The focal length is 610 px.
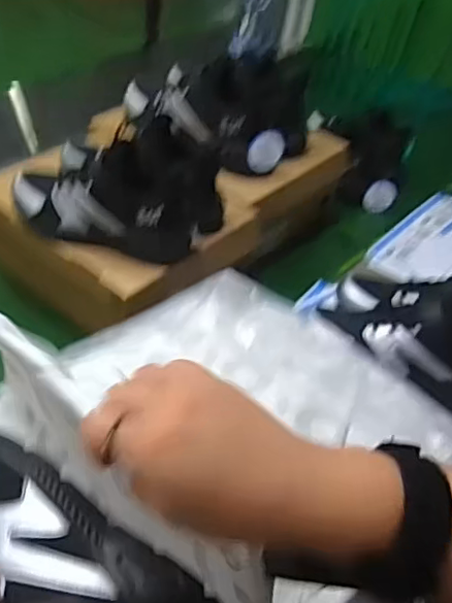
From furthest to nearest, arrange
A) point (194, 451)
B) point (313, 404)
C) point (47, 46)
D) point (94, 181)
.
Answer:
point (47, 46), point (94, 181), point (313, 404), point (194, 451)

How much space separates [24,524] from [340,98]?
1.306 meters

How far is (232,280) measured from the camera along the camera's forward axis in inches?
25.18

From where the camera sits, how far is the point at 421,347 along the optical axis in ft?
2.212

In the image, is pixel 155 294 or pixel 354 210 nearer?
pixel 155 294

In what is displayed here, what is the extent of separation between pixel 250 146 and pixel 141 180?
0.220 metres

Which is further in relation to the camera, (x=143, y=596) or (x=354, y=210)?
(x=354, y=210)

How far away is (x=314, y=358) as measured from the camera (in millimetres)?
600

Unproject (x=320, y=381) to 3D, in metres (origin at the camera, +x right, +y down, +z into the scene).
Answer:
(0.086, 0.077, 0.580)

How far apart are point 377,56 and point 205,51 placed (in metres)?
0.403

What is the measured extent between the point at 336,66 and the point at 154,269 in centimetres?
94.2

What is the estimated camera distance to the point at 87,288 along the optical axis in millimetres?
674

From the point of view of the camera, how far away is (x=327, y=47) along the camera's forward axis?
1.415 m

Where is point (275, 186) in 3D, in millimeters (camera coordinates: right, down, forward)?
(60, -149, 832)

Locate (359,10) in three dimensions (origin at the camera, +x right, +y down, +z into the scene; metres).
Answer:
(0.261, -0.583, 1.340)

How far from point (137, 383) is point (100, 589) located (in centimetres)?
14.0

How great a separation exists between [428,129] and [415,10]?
232 mm

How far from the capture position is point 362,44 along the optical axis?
1.374 m

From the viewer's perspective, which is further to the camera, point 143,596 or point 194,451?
point 143,596

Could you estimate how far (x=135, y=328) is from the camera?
0.601 meters

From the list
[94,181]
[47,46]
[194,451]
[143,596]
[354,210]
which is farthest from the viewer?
[47,46]

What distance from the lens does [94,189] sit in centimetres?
66.1

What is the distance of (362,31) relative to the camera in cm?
136.1
